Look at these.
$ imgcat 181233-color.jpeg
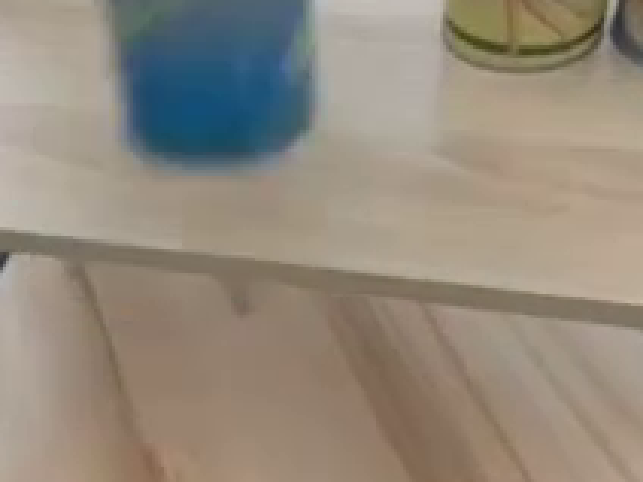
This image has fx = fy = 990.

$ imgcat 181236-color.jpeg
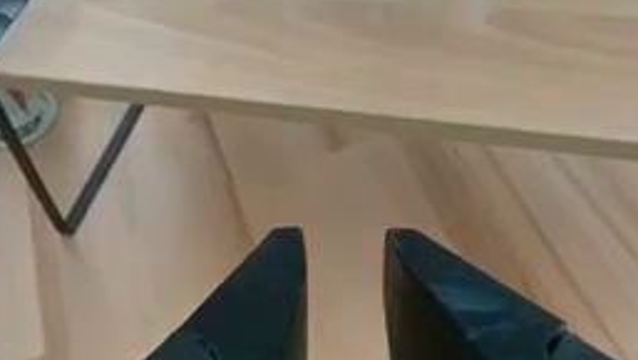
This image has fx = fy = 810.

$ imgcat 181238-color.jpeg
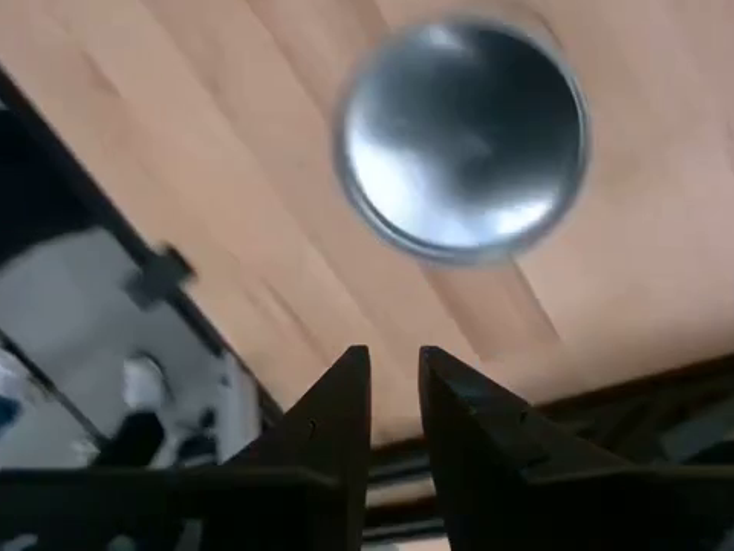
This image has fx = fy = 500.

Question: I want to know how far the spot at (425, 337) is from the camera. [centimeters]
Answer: 27.9

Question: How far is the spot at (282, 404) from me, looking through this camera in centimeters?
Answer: 34.3

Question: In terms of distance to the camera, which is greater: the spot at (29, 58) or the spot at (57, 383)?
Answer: spot at (57, 383)

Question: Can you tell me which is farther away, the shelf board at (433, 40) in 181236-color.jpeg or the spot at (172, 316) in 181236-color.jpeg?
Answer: spot at (172, 316) in 181236-color.jpeg

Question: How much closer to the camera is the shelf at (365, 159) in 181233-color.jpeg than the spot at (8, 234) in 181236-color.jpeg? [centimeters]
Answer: 13.6

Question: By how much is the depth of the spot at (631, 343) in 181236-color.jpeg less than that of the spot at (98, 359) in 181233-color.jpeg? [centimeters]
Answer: 8.4

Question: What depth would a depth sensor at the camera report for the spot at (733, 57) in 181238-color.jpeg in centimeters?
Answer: 18.1

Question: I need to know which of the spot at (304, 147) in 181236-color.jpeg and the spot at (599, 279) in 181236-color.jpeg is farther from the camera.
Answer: spot at (304, 147) in 181236-color.jpeg

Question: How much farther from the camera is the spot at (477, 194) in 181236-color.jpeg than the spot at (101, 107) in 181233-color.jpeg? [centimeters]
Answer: 7.2

